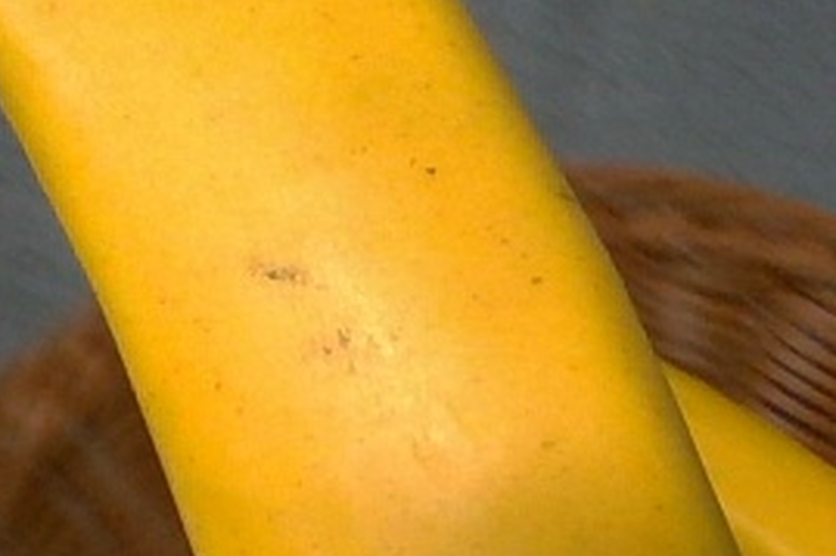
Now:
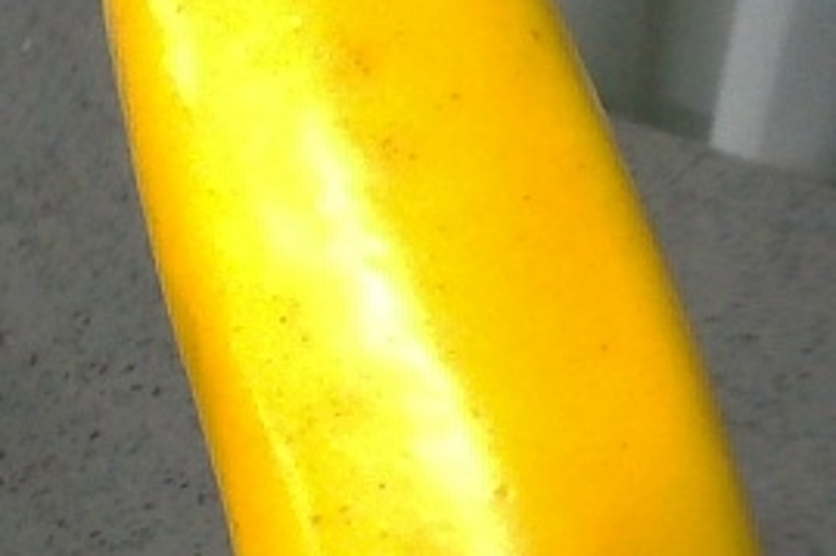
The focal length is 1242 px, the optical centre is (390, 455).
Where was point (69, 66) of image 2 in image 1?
out of view
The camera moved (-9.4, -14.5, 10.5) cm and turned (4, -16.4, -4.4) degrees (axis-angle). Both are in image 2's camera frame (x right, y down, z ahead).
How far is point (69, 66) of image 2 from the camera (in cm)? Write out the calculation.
In image 1: out of view, so can't triangulate
Depth by eye ≈ 41.5 cm
